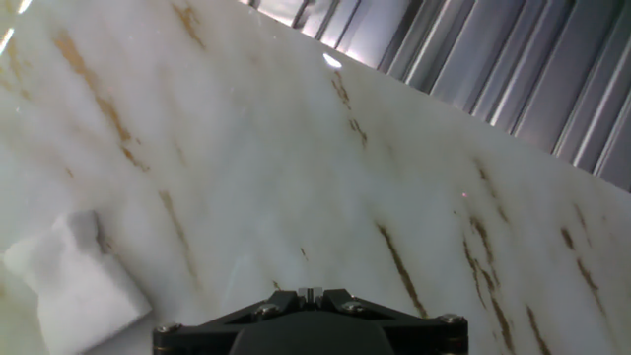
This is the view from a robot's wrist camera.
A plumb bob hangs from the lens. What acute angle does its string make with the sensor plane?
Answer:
86°.
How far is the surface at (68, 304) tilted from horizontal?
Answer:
6°.
